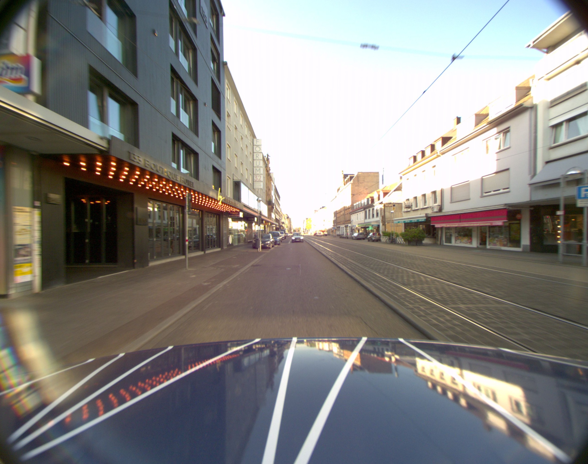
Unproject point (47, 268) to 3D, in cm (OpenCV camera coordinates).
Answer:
(-639, 88, 533)

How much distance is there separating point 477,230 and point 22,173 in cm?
2700

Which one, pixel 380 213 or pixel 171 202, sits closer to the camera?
pixel 171 202

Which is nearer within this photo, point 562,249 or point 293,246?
point 562,249

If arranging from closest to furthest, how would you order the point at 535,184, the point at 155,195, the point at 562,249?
1. the point at 155,195
2. the point at 562,249
3. the point at 535,184

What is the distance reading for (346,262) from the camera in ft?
36.1

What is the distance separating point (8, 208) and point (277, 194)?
7110 cm

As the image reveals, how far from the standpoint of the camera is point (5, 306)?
458cm

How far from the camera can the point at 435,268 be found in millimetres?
8832

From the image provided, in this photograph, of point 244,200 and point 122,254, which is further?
point 244,200

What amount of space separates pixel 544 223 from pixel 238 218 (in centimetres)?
2478

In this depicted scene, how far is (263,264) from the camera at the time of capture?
11.1 m

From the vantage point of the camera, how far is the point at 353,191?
61741mm

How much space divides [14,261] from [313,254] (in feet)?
44.8

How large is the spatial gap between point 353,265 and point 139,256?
9230 mm

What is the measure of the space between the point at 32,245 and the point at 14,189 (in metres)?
1.34

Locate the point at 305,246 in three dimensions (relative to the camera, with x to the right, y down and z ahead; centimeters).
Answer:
(128, 142, 2432)

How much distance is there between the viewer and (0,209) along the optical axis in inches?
177

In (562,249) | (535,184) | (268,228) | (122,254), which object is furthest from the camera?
(268,228)

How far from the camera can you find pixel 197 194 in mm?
9779

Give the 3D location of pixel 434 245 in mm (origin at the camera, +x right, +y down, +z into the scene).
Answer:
(17007, 1326, 25111)

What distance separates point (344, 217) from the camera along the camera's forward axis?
2744 inches

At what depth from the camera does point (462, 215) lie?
20128mm
